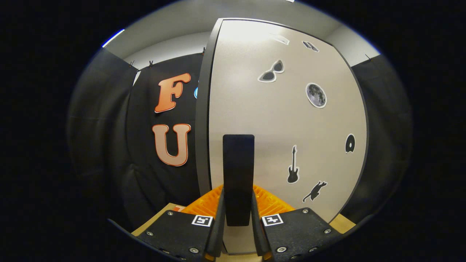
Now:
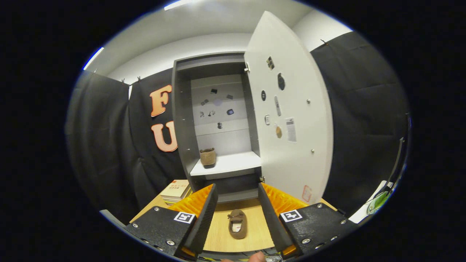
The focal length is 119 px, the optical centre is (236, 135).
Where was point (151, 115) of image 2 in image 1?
[155, 110]
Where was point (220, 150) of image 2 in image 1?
hidden
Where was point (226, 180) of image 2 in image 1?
hidden
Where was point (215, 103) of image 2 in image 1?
hidden
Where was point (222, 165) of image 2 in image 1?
hidden
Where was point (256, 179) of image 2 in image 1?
hidden
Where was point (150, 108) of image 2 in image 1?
[156, 101]
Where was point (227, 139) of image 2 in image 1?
hidden
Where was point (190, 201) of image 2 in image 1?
on the gripper
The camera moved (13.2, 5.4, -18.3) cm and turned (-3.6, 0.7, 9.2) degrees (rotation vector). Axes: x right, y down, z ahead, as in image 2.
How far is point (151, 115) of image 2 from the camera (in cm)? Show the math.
Same point in image 1: (155, 110)
Lens distortion: too large to triangulate
Depth by eye ≈ 84.7 cm
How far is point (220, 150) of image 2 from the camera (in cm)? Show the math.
Same point in image 1: hidden, so can't triangulate
Depth by eye ≈ 75.1 cm
